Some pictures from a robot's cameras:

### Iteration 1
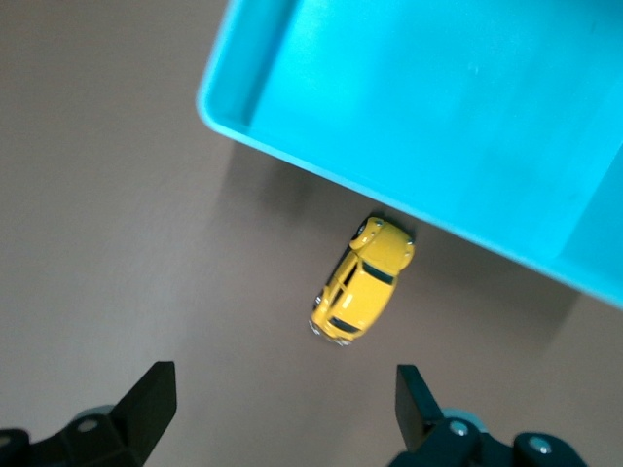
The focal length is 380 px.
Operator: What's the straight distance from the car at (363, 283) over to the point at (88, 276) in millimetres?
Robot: 222 millimeters

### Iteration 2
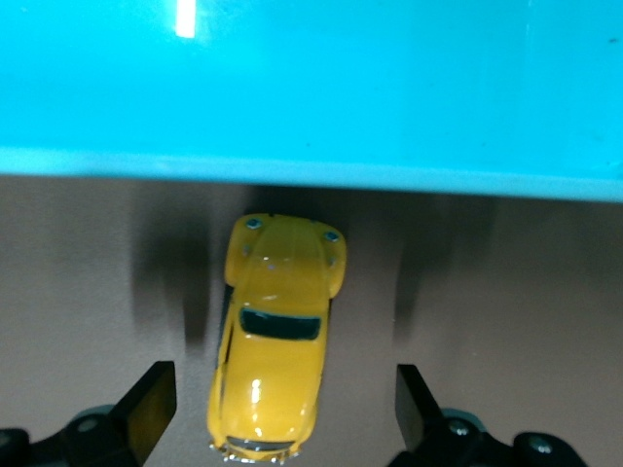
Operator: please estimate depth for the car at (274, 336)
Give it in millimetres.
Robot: 134 millimeters
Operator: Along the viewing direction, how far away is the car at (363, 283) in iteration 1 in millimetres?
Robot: 294 millimeters
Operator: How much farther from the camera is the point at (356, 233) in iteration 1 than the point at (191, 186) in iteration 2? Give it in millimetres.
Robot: 158 millimeters
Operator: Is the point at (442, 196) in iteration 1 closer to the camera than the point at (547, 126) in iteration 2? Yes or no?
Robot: no
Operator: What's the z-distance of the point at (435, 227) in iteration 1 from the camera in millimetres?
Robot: 325 millimeters
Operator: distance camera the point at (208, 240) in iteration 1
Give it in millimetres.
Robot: 308 millimeters
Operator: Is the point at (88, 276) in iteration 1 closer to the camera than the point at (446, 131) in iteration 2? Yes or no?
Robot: no
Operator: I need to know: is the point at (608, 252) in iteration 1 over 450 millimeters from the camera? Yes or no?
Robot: no
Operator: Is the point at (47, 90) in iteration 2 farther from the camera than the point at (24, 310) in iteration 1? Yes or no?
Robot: no
